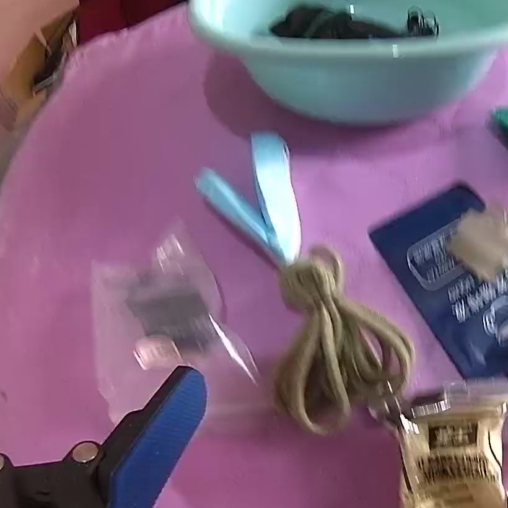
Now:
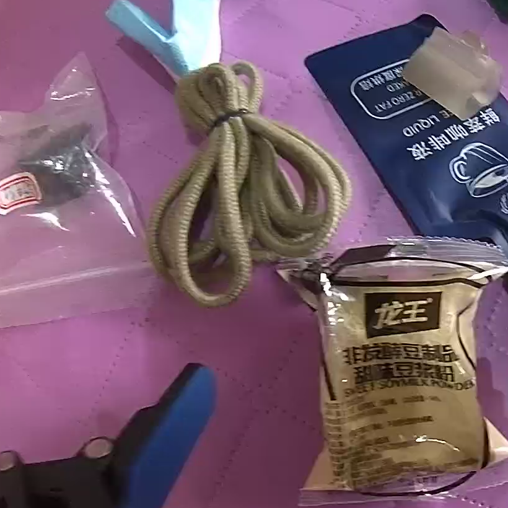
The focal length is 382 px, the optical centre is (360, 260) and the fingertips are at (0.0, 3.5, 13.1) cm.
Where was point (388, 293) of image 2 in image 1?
[443, 422]
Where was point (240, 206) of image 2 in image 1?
[340, 368]
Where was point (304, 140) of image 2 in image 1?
[381, 318]
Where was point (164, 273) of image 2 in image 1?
[285, 413]
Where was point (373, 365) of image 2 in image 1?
[435, 469]
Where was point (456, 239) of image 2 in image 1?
[488, 379]
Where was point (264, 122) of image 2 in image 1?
[351, 305]
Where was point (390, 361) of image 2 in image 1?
[445, 465]
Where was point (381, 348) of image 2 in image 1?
[439, 458]
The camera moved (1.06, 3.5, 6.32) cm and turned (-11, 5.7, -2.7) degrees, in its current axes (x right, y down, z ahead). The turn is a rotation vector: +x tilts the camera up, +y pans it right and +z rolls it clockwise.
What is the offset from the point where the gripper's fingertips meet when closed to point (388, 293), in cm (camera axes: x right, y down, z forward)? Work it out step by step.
Same point in image 1: (443, 422)
Lens distortion: too large to triangulate
Depth by eye ≈ 11.6 cm
Right of the camera = (x - centre x) * depth / focal length = (388 - 360) * 11.6 / 382 = 0.9 cm
Down from the camera = (y - centre y) * depth / focal length = (293 - 260) * 11.6 / 382 = 1.0 cm
Offset = (right, down, depth) - fingertips = (0.9, 1.0, 11.6) - (0.0, 3.5, 13.1) = (0.9, -2.5, -1.5) cm
Between the fingers? no
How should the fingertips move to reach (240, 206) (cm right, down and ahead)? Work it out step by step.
Same point in image 1: (340, 368)
Lens distortion: small
Without the rotation = (340, 368) rotated by (11, -5.7, 2.7) degrees = (300, 291)
Shift in y = 291 - 206 = 85 px
Pixels from centre = 291 - 260 = 31 px
Depth = (focal length * move down - pixels from centre * move ahead) / shift = (382 * 3.5 - 31 * 6.32) / 85 = (1337 - 195.92) / 85 = 1141.08 / 85 = 13.4 cm
Right of the camera ≈ -4.4 cm
Down from the camera ≈ -2.0 cm
Offset = (right, down, depth) - fingertips = (-4.4, -2.0, 13.4) - (0.0, 3.5, 13.1) = (-4.4, -5.5, 0.3) cm
Between the fingers? no
